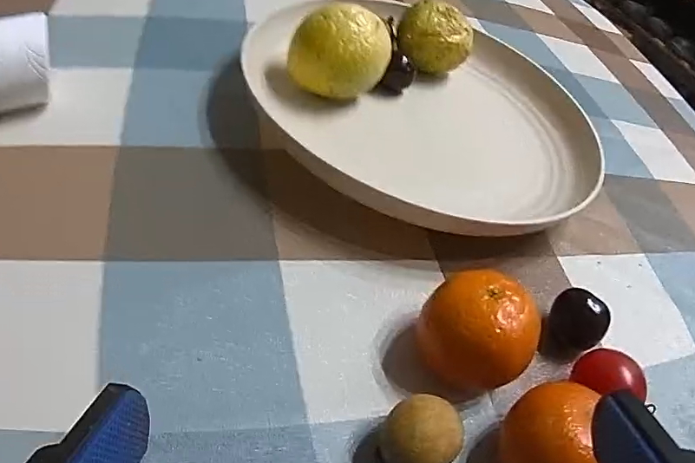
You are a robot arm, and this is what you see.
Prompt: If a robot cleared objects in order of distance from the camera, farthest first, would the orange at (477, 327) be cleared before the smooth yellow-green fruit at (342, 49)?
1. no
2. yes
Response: 1.

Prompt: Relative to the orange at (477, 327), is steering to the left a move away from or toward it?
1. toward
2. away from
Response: 2.

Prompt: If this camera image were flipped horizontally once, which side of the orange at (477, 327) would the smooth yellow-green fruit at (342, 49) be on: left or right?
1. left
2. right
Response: 2.

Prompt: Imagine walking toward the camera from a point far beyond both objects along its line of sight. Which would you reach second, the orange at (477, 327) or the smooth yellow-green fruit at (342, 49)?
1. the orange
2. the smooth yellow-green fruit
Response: 1.

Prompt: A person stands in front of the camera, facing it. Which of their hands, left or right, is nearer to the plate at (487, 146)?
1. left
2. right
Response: 1.

